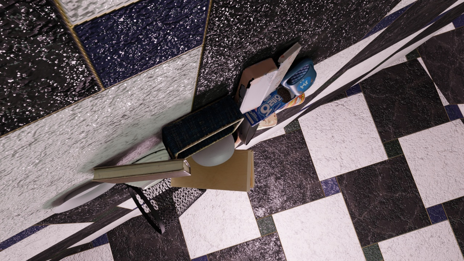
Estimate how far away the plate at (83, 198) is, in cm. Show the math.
Edge pixels: (54, 213), (113, 183)
True size ≈ 17.8 cm
Size in the image = sqrt((113 - 54)^2 + (213 - 183)^2) = 66 px
Focal length ≈ 330 px
Depth = focal length * true size / size in the image = 330 * 17.8 / 66 = 89.0 cm
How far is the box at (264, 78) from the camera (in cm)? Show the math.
Edge pixels: (298, 43), (238, 106)
True size ≈ 21.0 cm
Size in the image = sqrt((298 - 238)^2 + (106 - 43)^2) = 87 px
Depth = focal length * true size / size in the image = 330 * 21.0 / 87 = 79.7 cm
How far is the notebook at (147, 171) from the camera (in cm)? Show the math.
Edge pixels: (93, 177), (190, 167)
True size ≈ 24.6 cm
Size in the image = sqrt((190 - 93)^2 + (177 - 167)^2) = 98 px
Depth = focal length * true size / size in the image = 330 * 24.6 / 98 = 82.8 cm
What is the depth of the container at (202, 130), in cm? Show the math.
Edge pixels: (164, 146), (239, 110)
True size ≈ 20.7 cm
Size in the image = sqrt((239 - 164)^2 + (146 - 110)^2) = 83 px
Depth = focal length * true size / size in the image = 330 * 20.7 / 83 = 82.3 cm
